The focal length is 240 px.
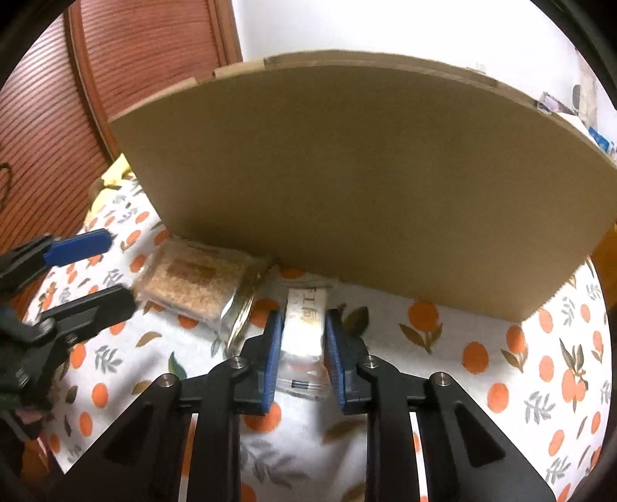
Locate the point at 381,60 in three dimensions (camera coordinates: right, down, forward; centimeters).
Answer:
(9.1, -22.5, 19.4)

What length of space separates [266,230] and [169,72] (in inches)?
38.64

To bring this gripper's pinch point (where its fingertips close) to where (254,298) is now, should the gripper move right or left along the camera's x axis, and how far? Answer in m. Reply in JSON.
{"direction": "left", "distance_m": 0.032}

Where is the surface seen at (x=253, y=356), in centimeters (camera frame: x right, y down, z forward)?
(-1.9, 3.9, 8.5)

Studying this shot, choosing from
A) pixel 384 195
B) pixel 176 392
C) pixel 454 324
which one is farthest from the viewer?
pixel 454 324

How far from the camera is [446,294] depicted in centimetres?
11.7

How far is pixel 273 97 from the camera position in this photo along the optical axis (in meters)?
0.068

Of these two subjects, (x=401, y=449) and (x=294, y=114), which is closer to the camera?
(x=401, y=449)

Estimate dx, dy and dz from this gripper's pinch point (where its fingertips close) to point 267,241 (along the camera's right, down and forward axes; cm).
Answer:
(-2.2, -4.5, 1.4)

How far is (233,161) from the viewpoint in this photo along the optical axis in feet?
0.328

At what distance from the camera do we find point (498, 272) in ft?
0.286

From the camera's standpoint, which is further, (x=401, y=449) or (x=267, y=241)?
(x=267, y=241)

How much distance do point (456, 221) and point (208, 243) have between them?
0.167 m

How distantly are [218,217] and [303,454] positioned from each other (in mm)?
144

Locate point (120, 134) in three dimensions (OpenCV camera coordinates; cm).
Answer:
(-12.5, -8.3, 11.1)

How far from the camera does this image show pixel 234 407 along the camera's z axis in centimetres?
6.2

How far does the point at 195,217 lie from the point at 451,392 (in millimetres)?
174

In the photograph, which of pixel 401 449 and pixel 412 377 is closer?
pixel 401 449

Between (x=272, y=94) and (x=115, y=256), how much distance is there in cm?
23.5

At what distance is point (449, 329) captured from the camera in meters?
0.118

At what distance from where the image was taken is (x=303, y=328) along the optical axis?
0.109m

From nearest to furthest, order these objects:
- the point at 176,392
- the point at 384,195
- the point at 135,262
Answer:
the point at 176,392, the point at 384,195, the point at 135,262

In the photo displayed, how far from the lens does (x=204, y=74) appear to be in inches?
30.37

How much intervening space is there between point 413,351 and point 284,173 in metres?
0.113

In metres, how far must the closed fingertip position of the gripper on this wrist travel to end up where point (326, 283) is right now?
0.031

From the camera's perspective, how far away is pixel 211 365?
0.400 ft

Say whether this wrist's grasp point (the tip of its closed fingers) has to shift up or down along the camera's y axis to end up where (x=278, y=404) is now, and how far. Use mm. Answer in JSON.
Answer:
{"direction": "down", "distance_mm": 41}
